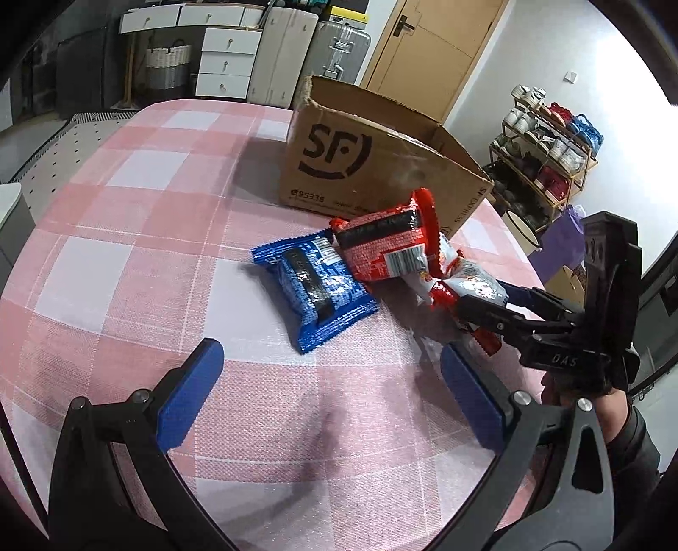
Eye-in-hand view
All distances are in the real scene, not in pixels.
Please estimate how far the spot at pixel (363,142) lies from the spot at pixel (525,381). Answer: 33.7 cm
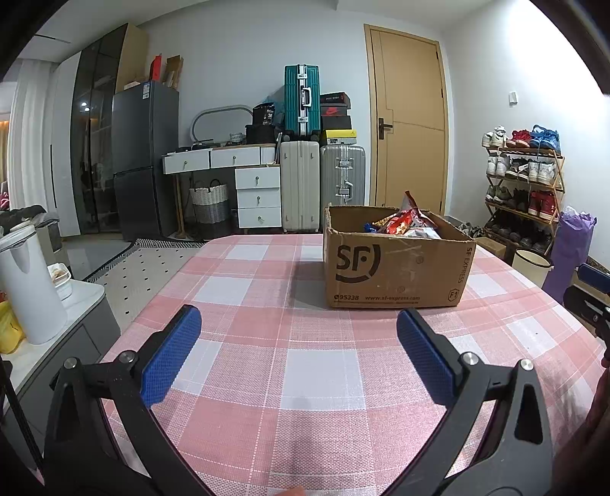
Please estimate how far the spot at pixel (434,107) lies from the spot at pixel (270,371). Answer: 344.6 cm
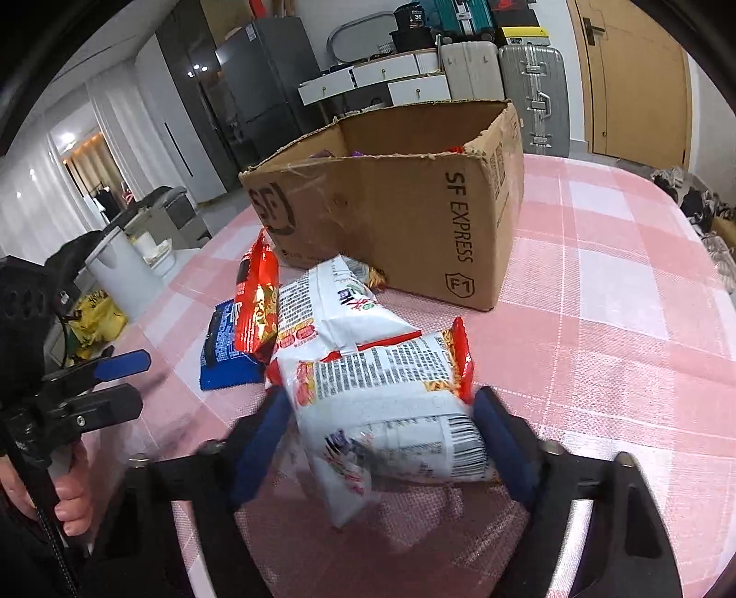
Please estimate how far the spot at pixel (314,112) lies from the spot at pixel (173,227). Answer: 155.4 cm
